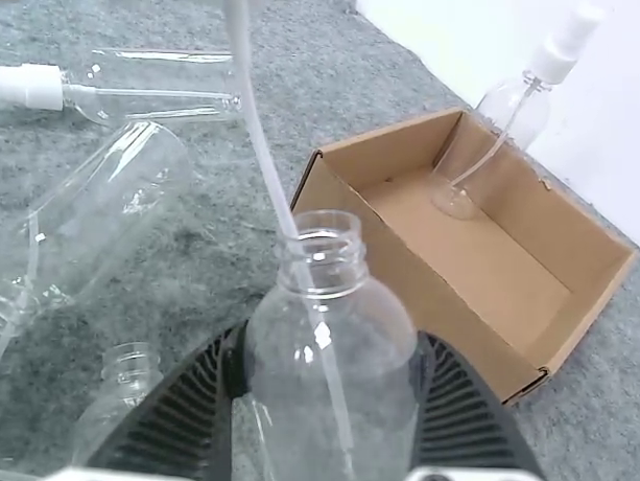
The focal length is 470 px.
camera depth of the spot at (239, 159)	30 centimeters.
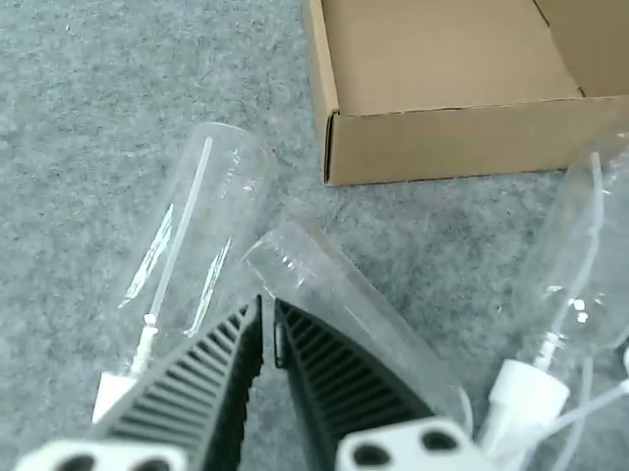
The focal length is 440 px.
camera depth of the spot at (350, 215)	22 centimeters.
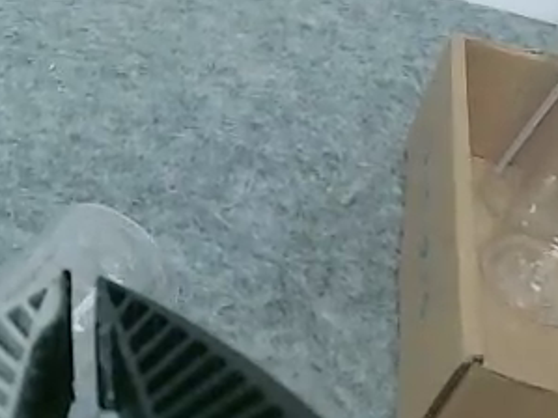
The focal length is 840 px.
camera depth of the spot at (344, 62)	40 centimeters.
